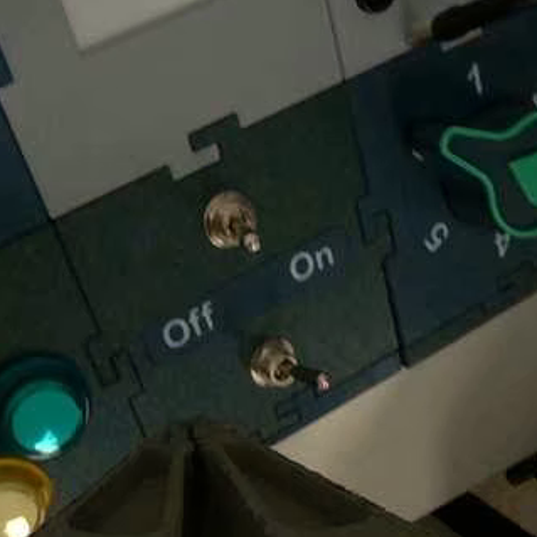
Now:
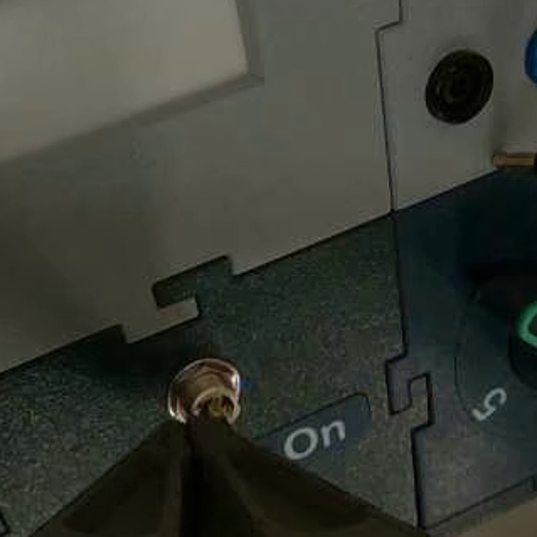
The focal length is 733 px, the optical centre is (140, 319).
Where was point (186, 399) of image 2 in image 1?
[217, 224]
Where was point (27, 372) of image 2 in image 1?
[109, 200]
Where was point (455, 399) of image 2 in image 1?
[410, 233]
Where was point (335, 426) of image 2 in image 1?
[325, 252]
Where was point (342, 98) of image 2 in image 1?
out of view
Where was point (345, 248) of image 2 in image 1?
[315, 108]
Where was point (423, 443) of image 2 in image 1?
[392, 270]
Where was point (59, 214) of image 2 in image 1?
[125, 81]
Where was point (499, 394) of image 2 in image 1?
[442, 229]
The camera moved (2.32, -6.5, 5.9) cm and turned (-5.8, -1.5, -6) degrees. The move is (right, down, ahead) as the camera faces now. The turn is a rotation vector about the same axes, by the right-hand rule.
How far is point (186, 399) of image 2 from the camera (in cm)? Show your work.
Match in image 1: (217, 224)
Lens distortion: small
With the camera's turn undone = (217, 224) rotated by (5.8, 1.5, 6) degrees = (252, 157)
Shift in y = 157 - 399 = -242 px
Pixels from centre = 157 - 319 = -162 px
Depth = (focal length * move down - pixels from centre * move ahead) / shift = (733 * (-6.5) - (-162) * 5.9) / (-242) = (-4764.5 - (-955.8)) / (-242) = -3808.7 / (-242) = 15.7 cm
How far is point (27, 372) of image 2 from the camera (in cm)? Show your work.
Match in image 1: (109, 200)
Lens distortion: small
With the camera's turn undone = (109, 200) rotated by (5.8, 1.5, 6) degrees = (145, 121)
Shift in y = 121 - 372 = -251 px
Pixels from centre = 121 - 319 = -198 px
Depth = (focal length * move down - pixels from centre * move ahead) / shift = (733 * (-6.5) - (-198) * 5.9) / (-251) = (-4764.5 - (-1168.2)) / (-251) = -3596.3 / (-251) = 14.3 cm
